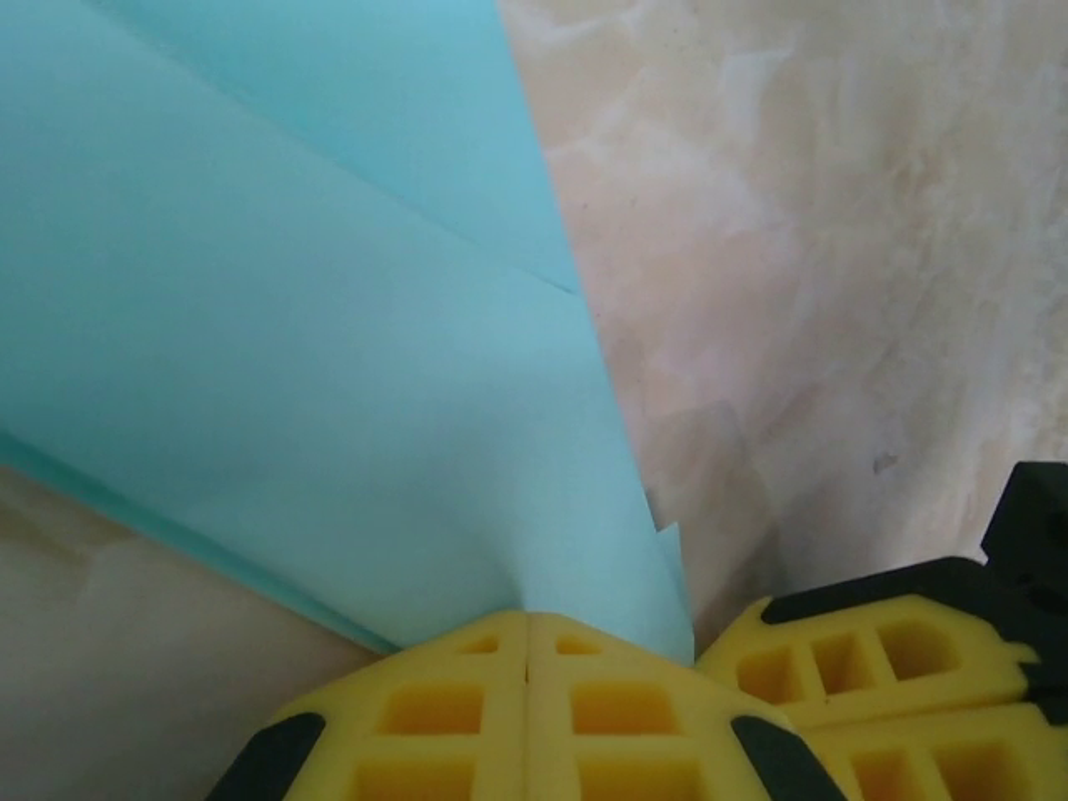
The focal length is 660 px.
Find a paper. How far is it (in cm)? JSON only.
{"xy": [291, 374], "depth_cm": 6.8}
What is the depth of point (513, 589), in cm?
9.1
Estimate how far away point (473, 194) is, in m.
0.08
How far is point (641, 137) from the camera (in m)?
0.10
